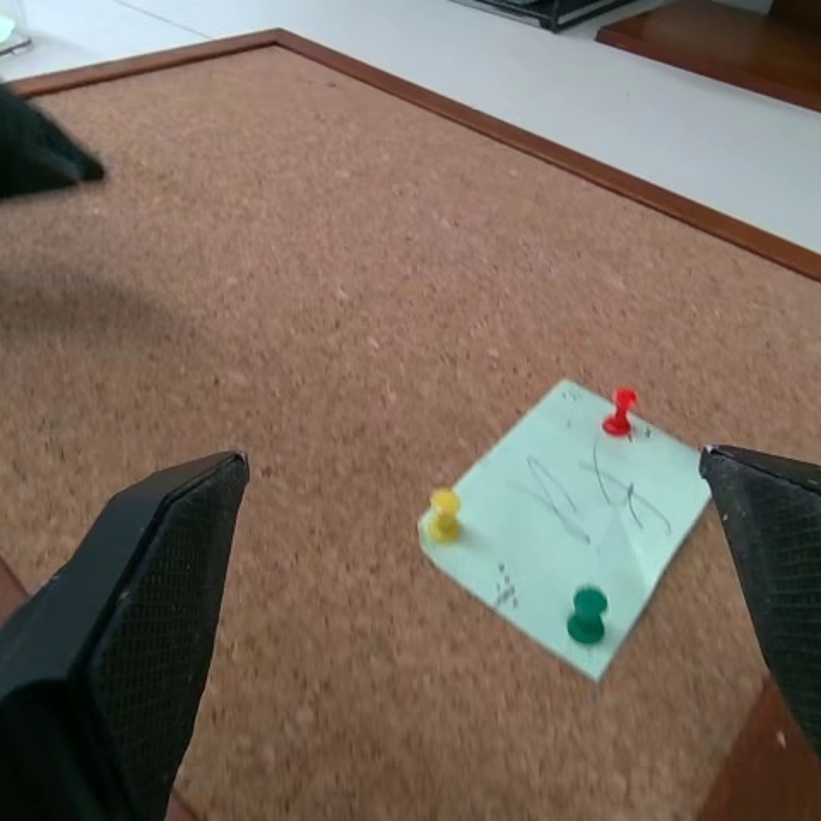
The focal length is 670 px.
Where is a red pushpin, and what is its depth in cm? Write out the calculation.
Pixel: (621, 411)
Edge pixels: (615, 437), (622, 386)
Span in the image = √((622 - 615)² + (437 - 386)²) = 51 px
Physical span ≈ 1.4 cm
Depth = focal length · physical span / span in the image = 670 · 1.4 / 51 = 18.4 cm
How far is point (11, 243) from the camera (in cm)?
22.1
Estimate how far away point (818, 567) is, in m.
0.075
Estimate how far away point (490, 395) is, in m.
0.190
